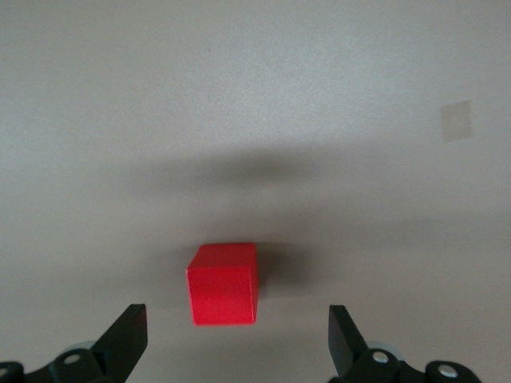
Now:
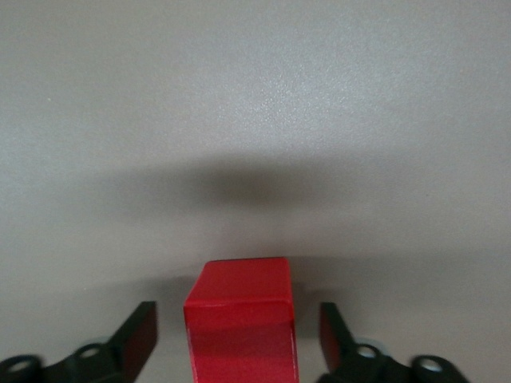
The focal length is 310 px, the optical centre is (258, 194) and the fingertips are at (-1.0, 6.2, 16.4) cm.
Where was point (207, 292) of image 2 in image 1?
[202, 262]
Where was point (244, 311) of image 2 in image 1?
[223, 274]
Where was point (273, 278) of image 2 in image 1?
[244, 254]
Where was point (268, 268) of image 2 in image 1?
[242, 248]
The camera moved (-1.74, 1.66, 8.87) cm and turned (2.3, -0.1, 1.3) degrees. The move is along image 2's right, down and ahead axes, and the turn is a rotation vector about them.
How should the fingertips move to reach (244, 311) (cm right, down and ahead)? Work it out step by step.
Same point in image 1: (223, 274)
Lens distortion: small
Corrected for the turn = (223, 274) rotated by (-2.3, 0.1, -1.3) degrees = (225, 288)
Parallax in y = 288 - 311 = -23 px
Pixels from centre = 288 - 194 = 94 px
Depth = (focal length * move down - pixels from centre * move ahead) / parallax = (310 * 1.66 - 94 * 8.87) / (-23) = (514.6 - 833.78) / (-23) = -319.18 / (-23) = 13.9 cm
Right of the camera = (x - centre x) * depth / focal length = (244 - 258) * 13.9 / 310 = -0.6 cm
Down from the camera = (y - centre y) * depth / focal length = (311 - 194) * 13.9 / 310 = 5.2 cm
Offset = (right, down, depth) - fingertips = (-0.6, 5.2, 13.9) - (-1.0, 6.2, 16.4) = (0.4, -1.0, -2.5) cm
Between the fingers? maybe
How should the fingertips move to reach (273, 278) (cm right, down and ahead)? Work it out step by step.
Same point in image 1: (244, 254)
Lens distortion: small
Corrected for the turn = (244, 254) rotated by (-2.3, 0.1, -1.3) degrees = (246, 267)
Parallax in x = 246 - 273 = -27 px
Pixels from centre = 246 - 258 = -12 px
Depth = (focal length * move right - pixels from centre * move ahead) / parallax = (310 * (-1.74) - (-12) * 8.87) / (-27) = (-539.4 - (-106.44)) / (-27) = -432.96 / (-27) = 16.0 cm
Right of the camera = (x - centre x) * depth / focal length = (273 - 258) * 16.0 / 310 = 0.8 cm
Down from the camera = (y - centre y) * depth / focal length = (278 - 194) * 16.0 / 310 = 4.3 cm
Offset = (right, down, depth) - fingertips = (0.8, 4.3, 16.0) - (-1.0, 6.2, 16.4) = (1.8, -1.9, -0.4) cm
Between the fingers? no
